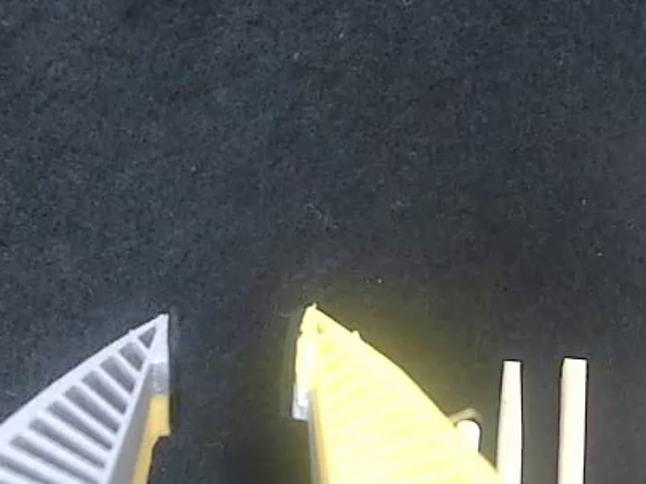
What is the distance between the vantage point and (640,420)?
0.191 m

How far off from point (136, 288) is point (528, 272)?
0.097m

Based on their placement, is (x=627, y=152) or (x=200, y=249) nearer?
(x=200, y=249)

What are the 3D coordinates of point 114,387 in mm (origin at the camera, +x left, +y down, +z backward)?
(30, 21, -103)

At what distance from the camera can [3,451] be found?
87mm

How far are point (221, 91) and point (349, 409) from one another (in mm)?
93

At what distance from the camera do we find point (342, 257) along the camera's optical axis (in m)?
0.178

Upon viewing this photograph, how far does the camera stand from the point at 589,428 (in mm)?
188

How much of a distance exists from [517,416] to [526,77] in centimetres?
8.6

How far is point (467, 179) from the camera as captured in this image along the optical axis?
7.39 inches

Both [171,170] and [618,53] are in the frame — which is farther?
[618,53]

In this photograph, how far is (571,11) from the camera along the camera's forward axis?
0.656 ft

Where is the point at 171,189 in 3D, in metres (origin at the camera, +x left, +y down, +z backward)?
(0.036, -0.013, -0.169)

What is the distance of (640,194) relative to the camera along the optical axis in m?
0.199

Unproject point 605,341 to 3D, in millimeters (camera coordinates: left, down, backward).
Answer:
(-70, 25, -191)

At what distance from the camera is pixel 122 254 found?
16.5cm

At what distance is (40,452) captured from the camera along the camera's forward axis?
3.46 inches

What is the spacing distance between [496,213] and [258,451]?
3.28 inches

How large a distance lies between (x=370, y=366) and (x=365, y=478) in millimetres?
28

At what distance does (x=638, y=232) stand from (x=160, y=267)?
0.403 feet
